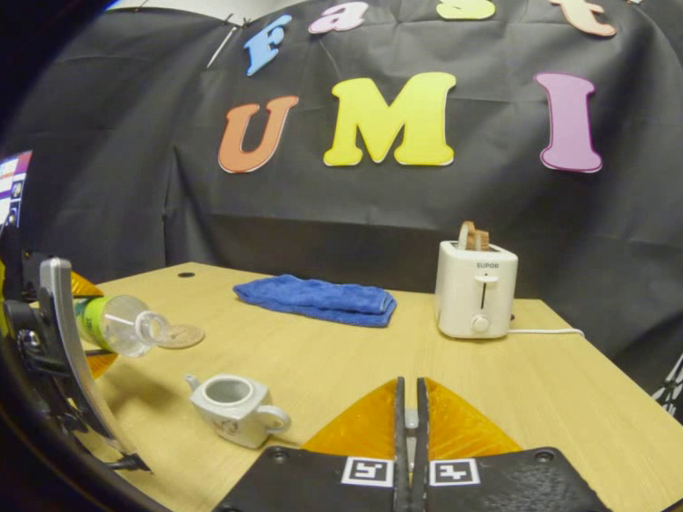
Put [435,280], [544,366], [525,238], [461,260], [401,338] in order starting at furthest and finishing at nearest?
[435,280], [525,238], [401,338], [461,260], [544,366]

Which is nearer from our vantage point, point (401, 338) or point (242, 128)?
point (401, 338)

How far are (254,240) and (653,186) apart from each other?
1106 millimetres

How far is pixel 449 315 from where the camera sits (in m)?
0.44

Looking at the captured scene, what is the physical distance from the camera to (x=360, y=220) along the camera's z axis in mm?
719

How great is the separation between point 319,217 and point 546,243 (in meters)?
0.58

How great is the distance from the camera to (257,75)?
860 millimetres

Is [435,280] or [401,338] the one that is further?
[435,280]

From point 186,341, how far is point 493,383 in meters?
0.46

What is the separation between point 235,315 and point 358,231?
37.4 cm

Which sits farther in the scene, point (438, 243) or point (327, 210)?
point (327, 210)

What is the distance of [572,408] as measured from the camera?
7.75 inches

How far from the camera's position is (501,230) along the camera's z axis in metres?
0.57

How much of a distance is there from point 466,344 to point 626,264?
1.524ft

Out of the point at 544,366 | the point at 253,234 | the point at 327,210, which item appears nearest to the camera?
the point at 544,366

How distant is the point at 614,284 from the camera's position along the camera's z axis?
443 mm

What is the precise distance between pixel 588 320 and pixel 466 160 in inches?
21.57

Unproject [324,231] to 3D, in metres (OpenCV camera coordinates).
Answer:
(-0.046, -0.071, 0.764)

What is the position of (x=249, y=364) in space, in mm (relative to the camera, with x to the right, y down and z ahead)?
(-138, 167, 365)

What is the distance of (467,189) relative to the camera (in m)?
0.59

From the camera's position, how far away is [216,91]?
3.061ft

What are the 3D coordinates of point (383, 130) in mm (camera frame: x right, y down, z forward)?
(92, -367, 674)

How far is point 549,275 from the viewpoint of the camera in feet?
1.80
